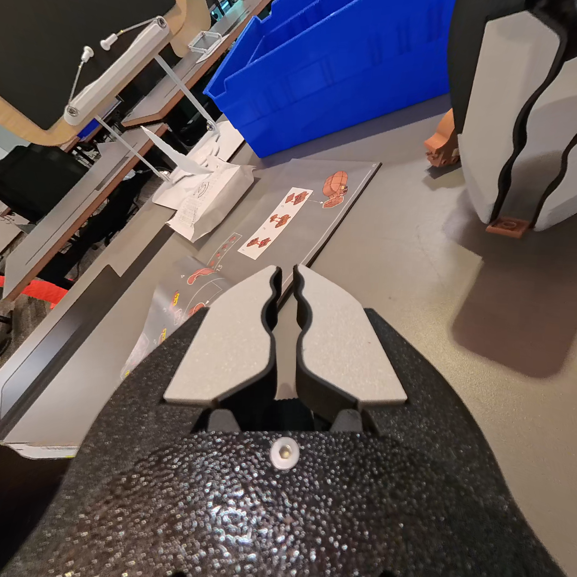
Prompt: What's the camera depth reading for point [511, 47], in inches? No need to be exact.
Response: 4 in.

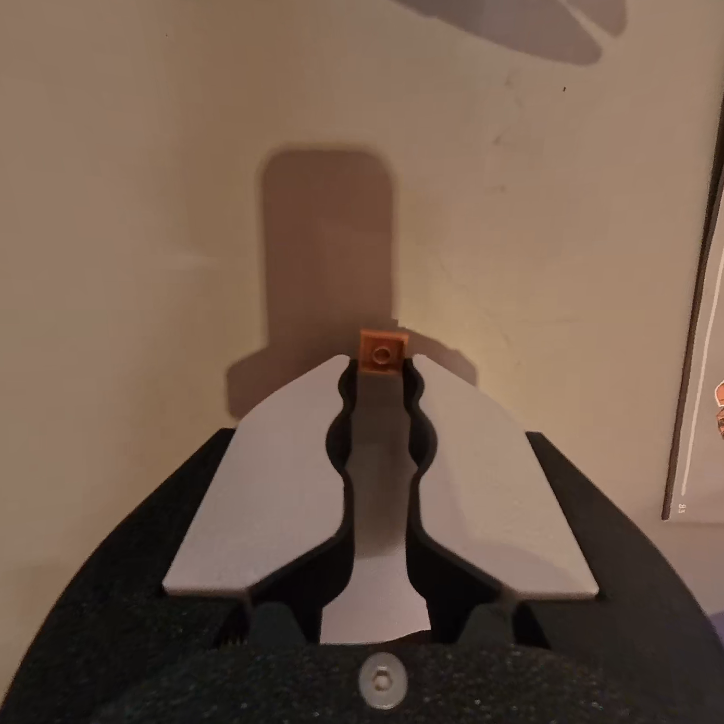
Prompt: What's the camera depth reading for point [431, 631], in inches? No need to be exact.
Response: 7 in.

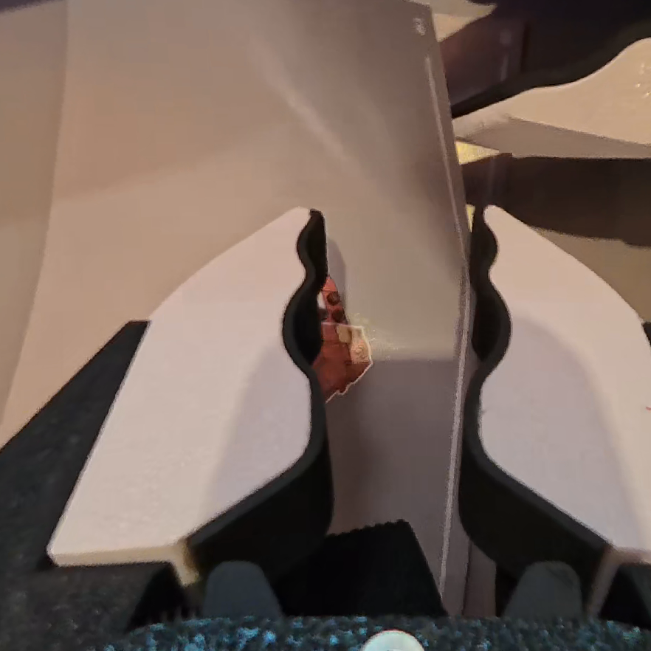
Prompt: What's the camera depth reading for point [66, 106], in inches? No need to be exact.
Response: 7 in.

